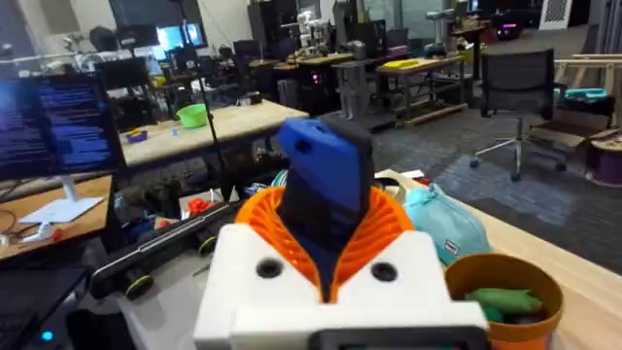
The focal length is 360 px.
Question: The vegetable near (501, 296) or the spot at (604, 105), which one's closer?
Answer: The vegetable near (501, 296)

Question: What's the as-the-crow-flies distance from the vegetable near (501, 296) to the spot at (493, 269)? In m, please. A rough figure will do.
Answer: ~0.04 meters

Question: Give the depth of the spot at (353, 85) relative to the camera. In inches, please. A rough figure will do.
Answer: ~140 inches

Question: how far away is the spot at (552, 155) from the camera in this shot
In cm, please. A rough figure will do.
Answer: ~234 centimeters

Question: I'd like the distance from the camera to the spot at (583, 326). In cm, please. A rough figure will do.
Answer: ~48 centimeters

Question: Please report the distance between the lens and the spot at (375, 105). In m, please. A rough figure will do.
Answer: ~3.81 meters

